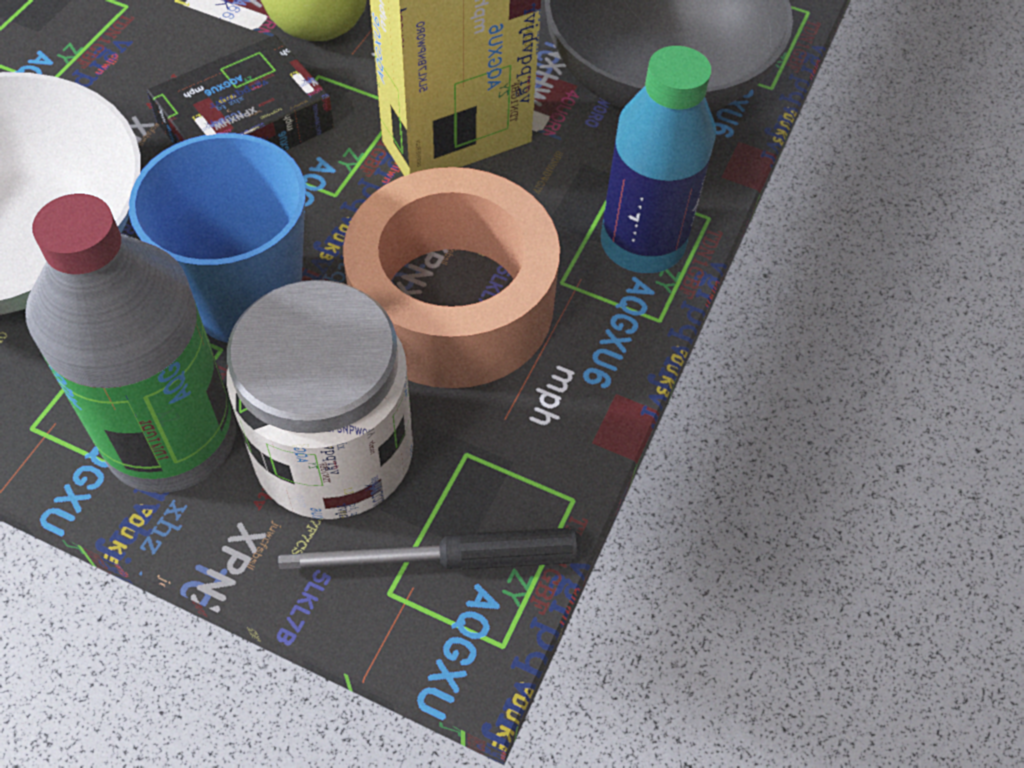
**Distance from the bowl at 662,24 to the bottle at 128,348, in mm?**
443

**How far is the bowl at 662,24 from me, looking through this camera, in mm?**
731

**what is distance of the spot at 168,317 to the camera
Give it in mm.**
454

